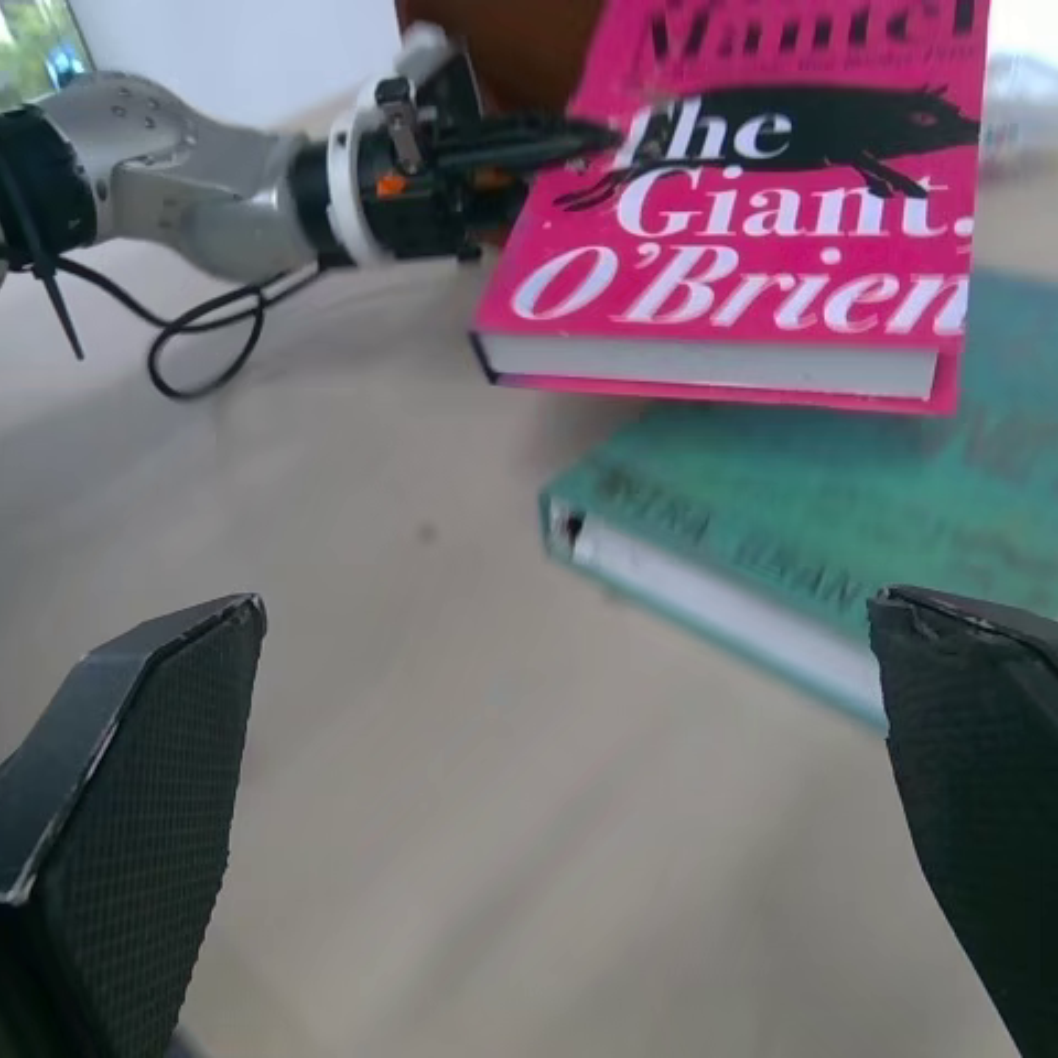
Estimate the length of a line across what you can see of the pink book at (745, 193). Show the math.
Real span ≈ 15.4 cm
Edges: (539, 180), (972, 208)
Apparent span = sqrt((972 - 539)^2 + (208 - 180)^2) = 434 px
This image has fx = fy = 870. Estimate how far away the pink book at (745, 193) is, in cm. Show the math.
Distance = focal length * real span / apparent span = 870 * 15.4 / 434 = 30.9 cm
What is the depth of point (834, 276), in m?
0.275
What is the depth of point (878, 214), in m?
0.286
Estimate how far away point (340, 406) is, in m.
0.433
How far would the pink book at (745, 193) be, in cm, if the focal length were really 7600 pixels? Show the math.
Distance = focal length * real span / apparent span = 7600 * 15.4 / 434 = 269.7 cm
